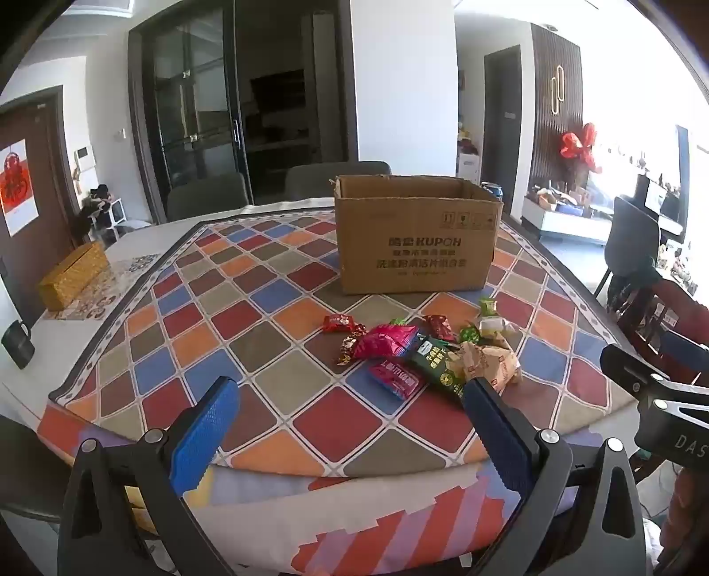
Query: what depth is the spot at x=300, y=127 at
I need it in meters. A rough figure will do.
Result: 3.02 m
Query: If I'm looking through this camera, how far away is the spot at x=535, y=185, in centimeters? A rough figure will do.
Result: 200 cm
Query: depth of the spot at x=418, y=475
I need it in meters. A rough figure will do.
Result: 0.20 m
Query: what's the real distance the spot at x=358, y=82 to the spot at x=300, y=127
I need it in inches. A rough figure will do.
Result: 90 in
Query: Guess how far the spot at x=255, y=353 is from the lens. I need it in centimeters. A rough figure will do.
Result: 33 cm
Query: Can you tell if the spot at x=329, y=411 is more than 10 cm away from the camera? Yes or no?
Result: Yes
